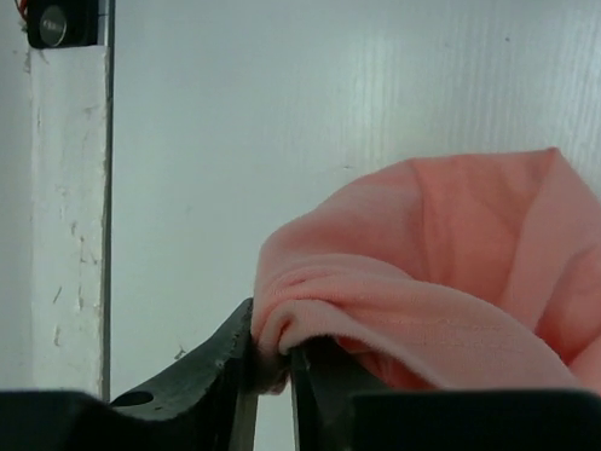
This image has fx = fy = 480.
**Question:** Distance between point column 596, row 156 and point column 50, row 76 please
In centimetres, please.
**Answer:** 38.3 cm

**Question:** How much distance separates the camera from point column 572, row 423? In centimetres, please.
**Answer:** 3.2 cm

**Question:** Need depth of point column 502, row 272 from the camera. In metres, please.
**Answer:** 0.226 m

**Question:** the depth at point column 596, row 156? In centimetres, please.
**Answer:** 22.2 cm

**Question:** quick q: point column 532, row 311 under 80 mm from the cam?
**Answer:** Nope

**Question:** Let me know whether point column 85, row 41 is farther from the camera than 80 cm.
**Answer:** Nope

